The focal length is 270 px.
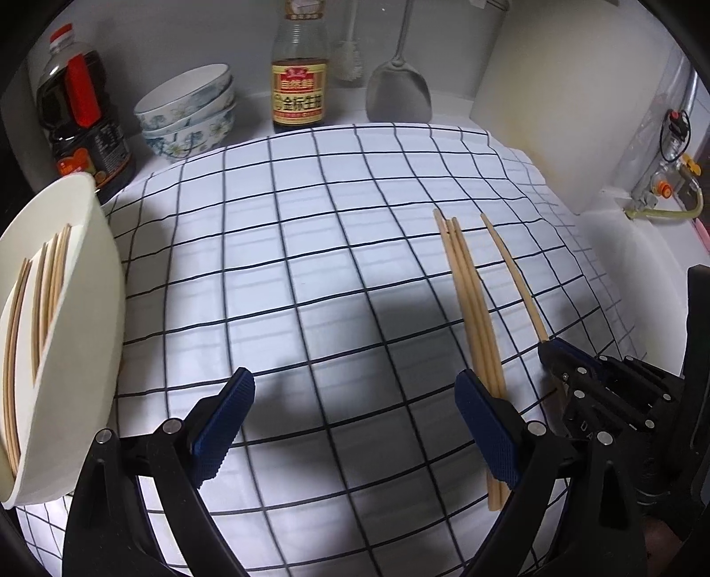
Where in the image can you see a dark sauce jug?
(80, 111)

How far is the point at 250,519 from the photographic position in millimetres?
103

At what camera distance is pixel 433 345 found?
169mm

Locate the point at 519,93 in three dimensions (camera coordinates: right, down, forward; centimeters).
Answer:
(25.8, -31.9, 27.7)

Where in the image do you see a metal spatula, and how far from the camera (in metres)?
[400, 89], 0.259 metres

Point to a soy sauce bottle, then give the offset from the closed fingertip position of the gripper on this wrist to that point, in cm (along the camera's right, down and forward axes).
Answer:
[298, 84], offset (-5.9, -26.0, 9.0)

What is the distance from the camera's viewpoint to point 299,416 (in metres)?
0.139

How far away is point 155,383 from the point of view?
133mm

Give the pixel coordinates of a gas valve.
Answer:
(666, 187)

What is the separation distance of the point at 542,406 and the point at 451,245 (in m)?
0.147

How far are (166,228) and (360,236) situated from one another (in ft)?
0.570

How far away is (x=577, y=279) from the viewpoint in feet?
0.701

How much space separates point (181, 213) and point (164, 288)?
8.1 centimetres

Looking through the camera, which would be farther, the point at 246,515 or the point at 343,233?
the point at 343,233

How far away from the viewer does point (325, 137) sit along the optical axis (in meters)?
0.252

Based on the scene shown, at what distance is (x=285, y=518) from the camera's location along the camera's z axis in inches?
4.21

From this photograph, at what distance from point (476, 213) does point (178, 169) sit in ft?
1.006

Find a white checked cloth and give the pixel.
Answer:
(311,249)

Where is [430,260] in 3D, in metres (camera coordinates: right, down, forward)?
(0.058, -0.028, 0.204)

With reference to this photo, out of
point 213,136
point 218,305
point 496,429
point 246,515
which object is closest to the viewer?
point 496,429

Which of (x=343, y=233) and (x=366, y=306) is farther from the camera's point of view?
(x=343, y=233)

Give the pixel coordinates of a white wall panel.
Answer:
(555, 111)

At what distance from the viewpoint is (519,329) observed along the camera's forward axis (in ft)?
0.597
